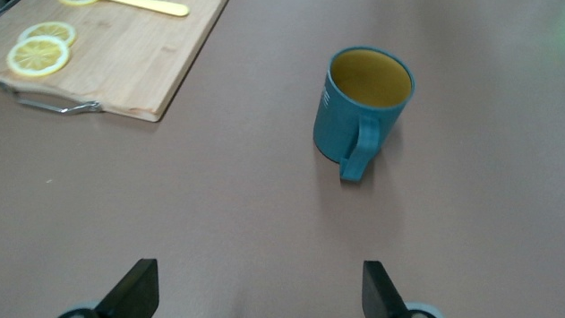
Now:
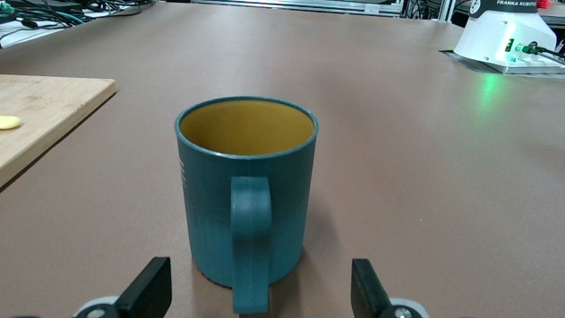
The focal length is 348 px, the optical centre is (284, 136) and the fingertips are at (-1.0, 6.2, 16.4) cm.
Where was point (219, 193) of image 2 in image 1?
[349, 121]
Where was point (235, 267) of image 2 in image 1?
[345, 154]
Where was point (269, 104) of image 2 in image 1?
[386, 56]
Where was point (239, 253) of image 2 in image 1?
[355, 153]
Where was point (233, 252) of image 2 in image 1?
[347, 148]
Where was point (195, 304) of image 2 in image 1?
[316, 165]
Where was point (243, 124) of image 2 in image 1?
[368, 74]
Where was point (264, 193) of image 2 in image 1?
[376, 129]
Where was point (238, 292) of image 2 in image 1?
[347, 169]
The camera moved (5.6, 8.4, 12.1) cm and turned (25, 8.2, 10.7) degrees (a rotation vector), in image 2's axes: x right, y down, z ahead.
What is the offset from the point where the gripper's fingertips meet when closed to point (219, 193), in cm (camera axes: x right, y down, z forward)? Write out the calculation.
Same point in image 1: (349, 121)
Lens distortion: small
Corrected for the turn = (349, 121) rotated by (-25, -8.2, -10.7) degrees = (312, 270)
Shift in x = 312 - 219 = 93 px
Pixels from centre = 312 - 284 = 28 px
Depth = (focal length * move right - pixels from centre * move ahead) / shift = (348 * 5.6 - 28 * 12.1) / 93 = (1948.8 - 338.8) / 93 = 1610 / 93 = 17.3 cm
Right of the camera = (x - centre x) * depth / focal length = (219 - 284) * 17.3 / 348 = -3.2 cm
Down from the camera = (y - centre y) * depth / focal length = (193 - 136) * 17.3 / 348 = 2.8 cm
From the fingertips = (right, down, depth) - fingertips = (-3.2, 2.8, 17.3) - (-1.0, 6.2, 16.4) = (-2.2, -3.4, 0.9) cm
Between the fingers? no
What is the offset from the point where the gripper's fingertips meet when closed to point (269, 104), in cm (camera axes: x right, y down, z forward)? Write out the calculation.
Same point in image 1: (386, 56)
Lens distortion: small
Corrected for the turn = (386, 56) rotated by (-25, -8.2, -10.7) degrees = (331, 197)
Shift in y = 197 - 104 = 93 px
Pixels from centre = 197 - 136 = 61 px
Depth = (focal length * move down - pixels from centre * move ahead) / shift = (348 * 8.4 - 61 * 12.1) / 93 = (2923.2 - 738.1) / 93 = 2185.1 / 93 = 23.5 cm
Right of the camera = (x - centre x) * depth / focal length = (269 - 284) * 23.5 / 348 = -1.0 cm
Down from the camera = (y - centre y) * depth / focal length = (104 - 136) * 23.5 / 348 = -2.2 cm
From the fingertips = (right, down, depth) - fingertips = (-1.0, -2.2, 23.5) - (-1.0, 6.2, 16.4) = (0.0, -8.4, 7.1) cm
Between the fingers? no
